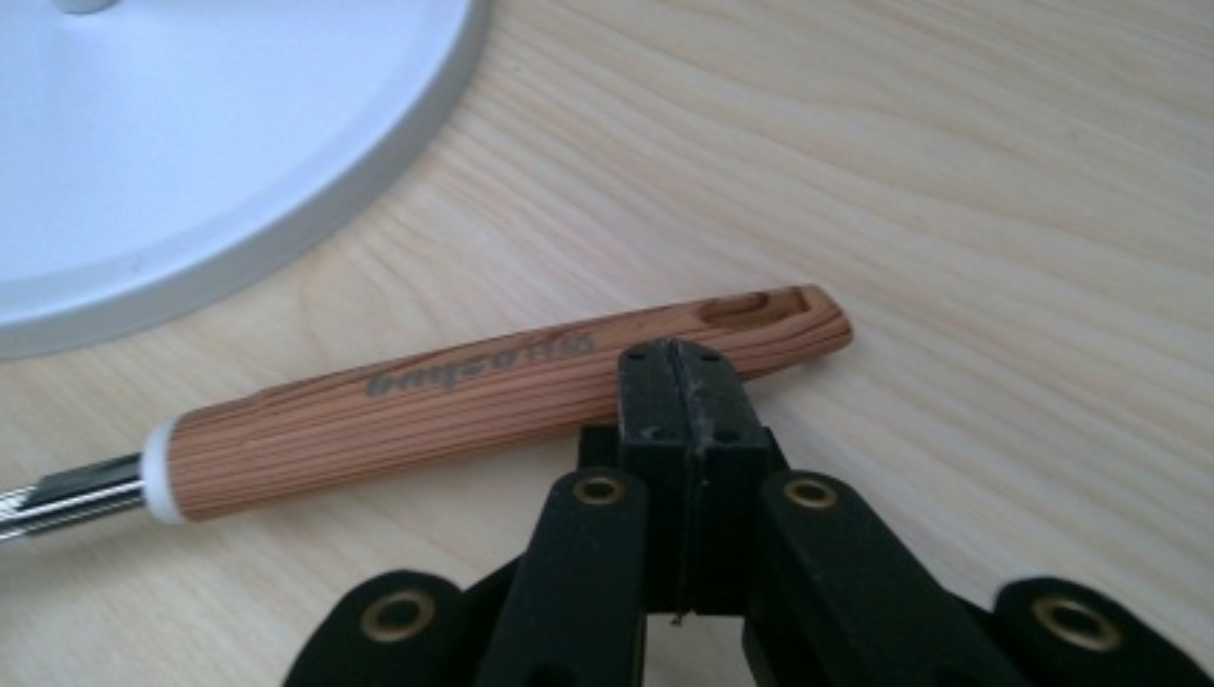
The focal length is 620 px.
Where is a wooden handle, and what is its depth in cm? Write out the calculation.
Position in the image: (502, 387)
Endpoints: (150, 474), (844, 309)
Span in pixels = sqrt((844 - 150)**2 + (474 - 309)**2) = 713 px
Physical span ~ 12.9 cm
Depth = focal length * physical span / span in pixels = 620 * 12.9 / 713 = 11.2 cm
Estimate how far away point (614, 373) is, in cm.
9.3
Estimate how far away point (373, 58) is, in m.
0.153
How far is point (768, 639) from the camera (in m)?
0.070
